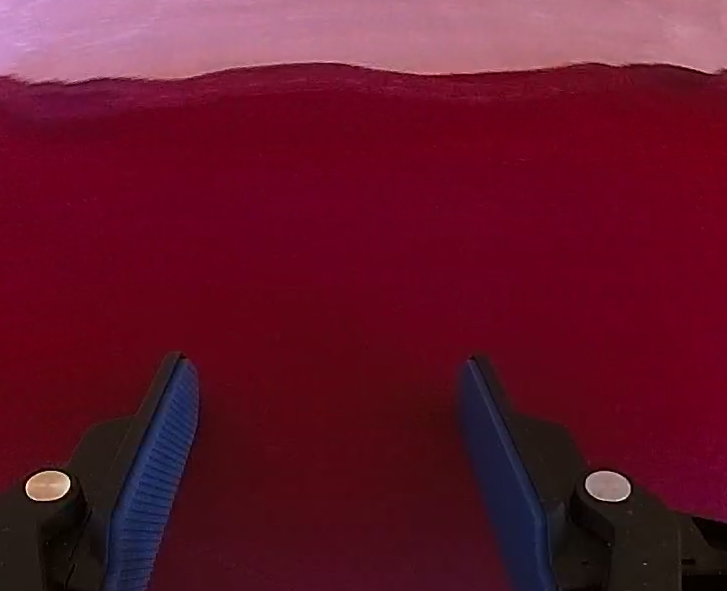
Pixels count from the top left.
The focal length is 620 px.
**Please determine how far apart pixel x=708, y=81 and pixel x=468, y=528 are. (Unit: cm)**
Approx. 24.6 centimeters

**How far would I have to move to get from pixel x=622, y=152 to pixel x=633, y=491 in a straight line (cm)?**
Approx. 17.2 centimeters

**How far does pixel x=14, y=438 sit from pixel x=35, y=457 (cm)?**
Approx. 0.9 centimeters

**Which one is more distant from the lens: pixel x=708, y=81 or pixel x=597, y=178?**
Pixel x=708, y=81

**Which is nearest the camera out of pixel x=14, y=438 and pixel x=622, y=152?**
Pixel x=14, y=438

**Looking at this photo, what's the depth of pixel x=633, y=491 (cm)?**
Approx. 7.9 centimeters

